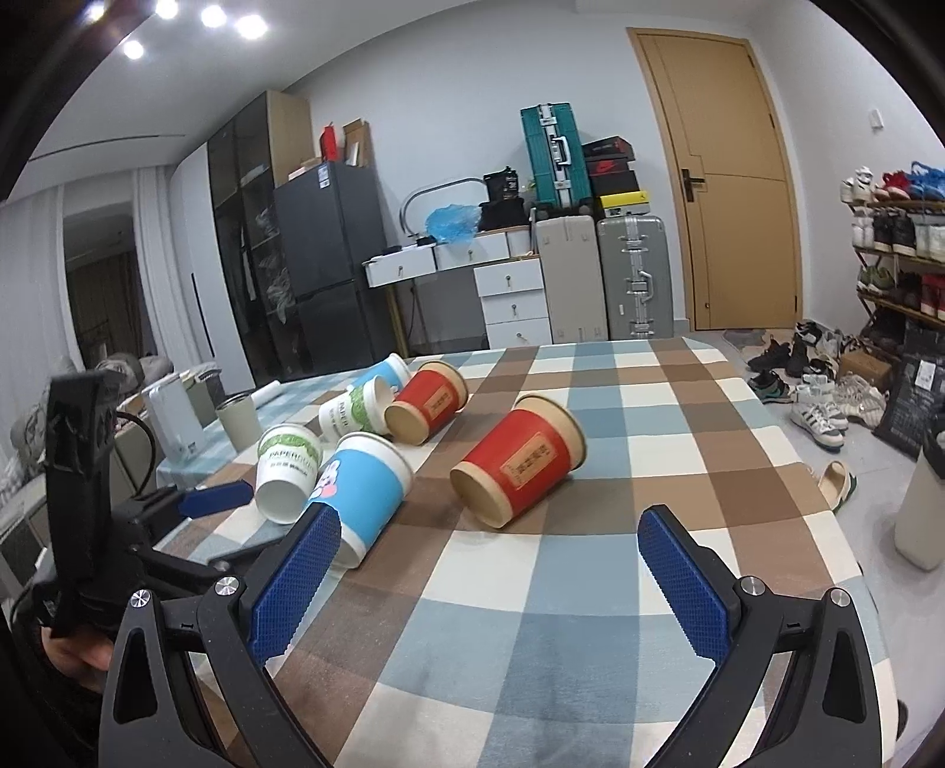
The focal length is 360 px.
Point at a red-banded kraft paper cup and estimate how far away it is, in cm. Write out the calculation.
Position in the image: (530, 452)
Opposite edges: (470, 510), (569, 412)
Size in pixels = √((569 - 470)² + (510 - 412)²) = 139 px
True size ≈ 10.0 cm
Distance from the camera = focal length × true size / size in pixels = 360 × 10.0 / 139 = 25.9 cm
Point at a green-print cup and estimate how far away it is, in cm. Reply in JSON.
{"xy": [359, 409], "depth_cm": 39.4}
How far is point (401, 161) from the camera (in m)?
2.03
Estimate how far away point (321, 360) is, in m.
2.23
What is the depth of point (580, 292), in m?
1.73
